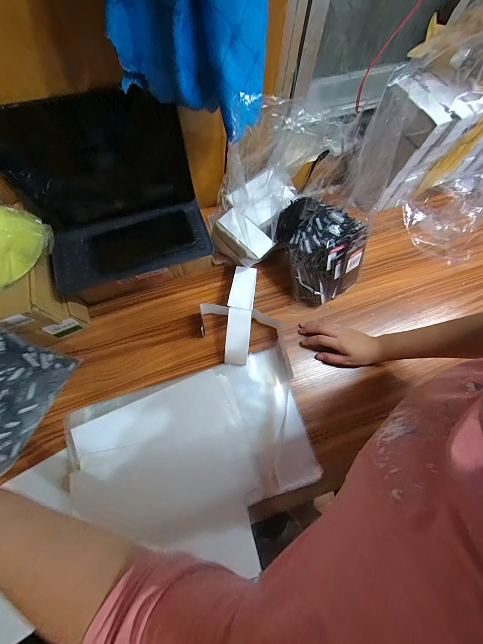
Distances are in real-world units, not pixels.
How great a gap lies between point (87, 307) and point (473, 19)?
0.78 metres

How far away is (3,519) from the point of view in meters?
0.24

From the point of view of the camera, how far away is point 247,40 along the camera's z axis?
238 millimetres

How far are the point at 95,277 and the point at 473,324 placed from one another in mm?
611

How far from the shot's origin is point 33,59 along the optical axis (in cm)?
27.8

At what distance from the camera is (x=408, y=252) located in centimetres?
58.7

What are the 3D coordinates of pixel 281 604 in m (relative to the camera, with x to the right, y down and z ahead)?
(0.026, 0.187, 0.172)

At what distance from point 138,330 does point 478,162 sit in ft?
2.84

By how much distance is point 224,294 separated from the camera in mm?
544

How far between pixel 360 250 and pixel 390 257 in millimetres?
199

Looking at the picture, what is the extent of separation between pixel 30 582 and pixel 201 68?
511 millimetres

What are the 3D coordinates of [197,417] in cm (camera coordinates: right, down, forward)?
(-7.9, 16.6, 44.3)

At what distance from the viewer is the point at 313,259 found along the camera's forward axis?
0.44 m

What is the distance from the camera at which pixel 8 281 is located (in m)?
0.37

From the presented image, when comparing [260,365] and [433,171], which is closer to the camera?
[260,365]

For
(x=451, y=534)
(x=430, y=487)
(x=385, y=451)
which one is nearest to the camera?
(x=451, y=534)

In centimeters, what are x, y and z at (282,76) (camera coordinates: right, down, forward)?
(7.2, -44.2, 43.6)

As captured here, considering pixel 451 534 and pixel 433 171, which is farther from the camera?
pixel 433 171

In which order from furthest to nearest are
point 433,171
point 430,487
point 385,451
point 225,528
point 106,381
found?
point 433,171 > point 106,381 > point 225,528 > point 385,451 > point 430,487

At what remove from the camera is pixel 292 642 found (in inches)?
5.88

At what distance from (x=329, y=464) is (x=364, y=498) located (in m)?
0.23

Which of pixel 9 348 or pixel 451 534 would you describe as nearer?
pixel 451 534

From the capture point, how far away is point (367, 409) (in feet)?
1.58
